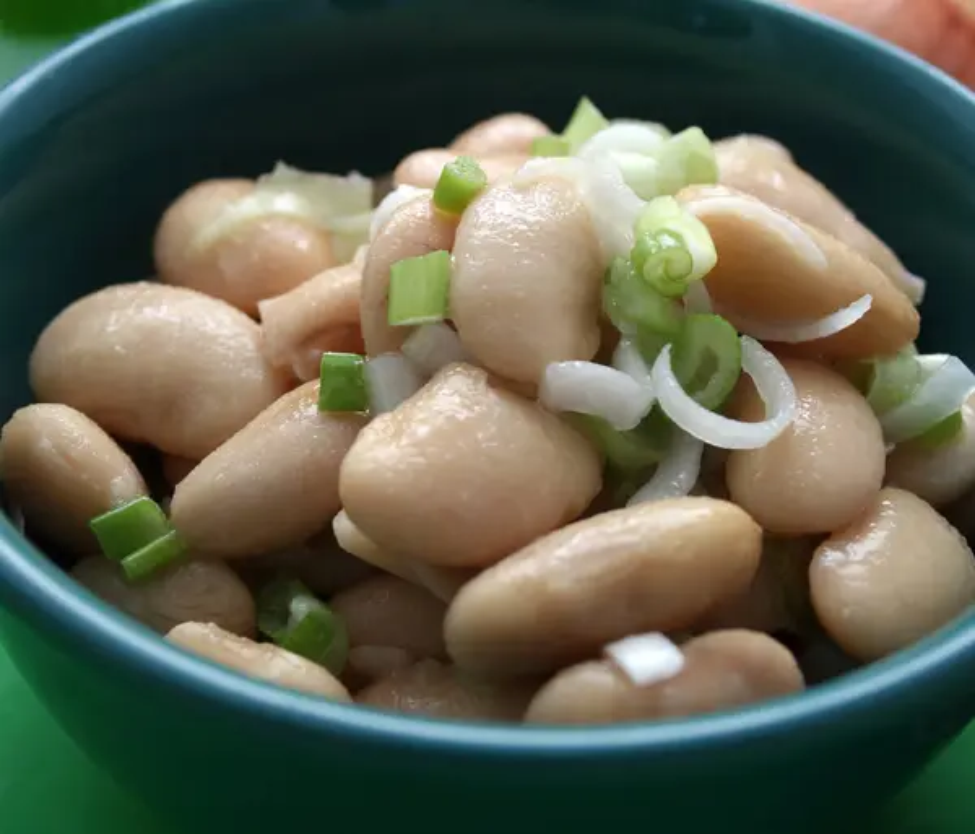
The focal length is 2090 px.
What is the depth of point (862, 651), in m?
0.153
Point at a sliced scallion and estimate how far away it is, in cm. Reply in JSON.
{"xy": [707, 360], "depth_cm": 16.3}
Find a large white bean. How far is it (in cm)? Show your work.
Location: (603, 586)
Edges: (447, 641), (759, 530)
Span in pixels = √((759 - 447)² + (641 - 530)²) = 331 px
Physical span ≈ 2.3 cm
Distance = focal length × physical span / span in pixels = 2090 × 2.3 / 331 = 14.5 cm
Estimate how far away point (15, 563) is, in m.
0.146
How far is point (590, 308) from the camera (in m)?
0.162
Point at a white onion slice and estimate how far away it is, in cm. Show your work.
Location: (723, 425)
Edges: (658, 400), (797, 402)
Span in pixels = √((797 - 658)² + (402 - 400)²) = 139 px
Physical span ≈ 1.0 cm
Distance = focal length × physical span / span in pixels = 2090 × 1.0 / 139 = 15.0 cm
